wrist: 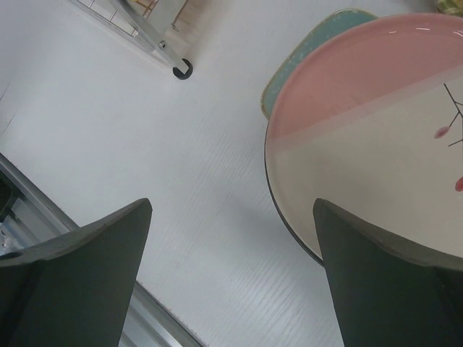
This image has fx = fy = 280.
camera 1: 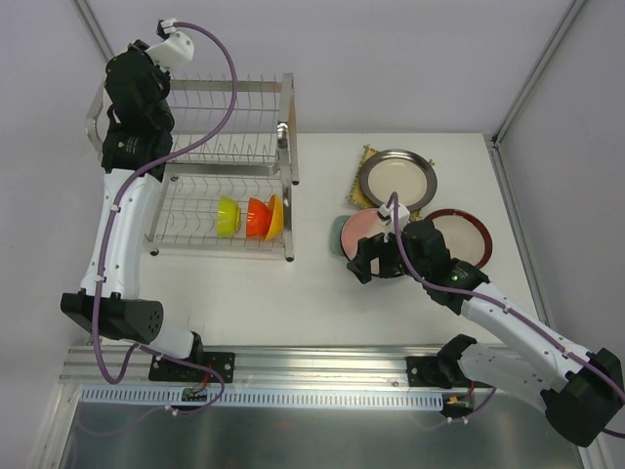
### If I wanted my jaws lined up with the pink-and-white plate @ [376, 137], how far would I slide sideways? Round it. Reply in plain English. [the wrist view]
Roughly 11 cm right for the pink-and-white plate @ [376, 137].

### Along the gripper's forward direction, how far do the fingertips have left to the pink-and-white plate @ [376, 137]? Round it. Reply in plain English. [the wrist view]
8 cm forward.

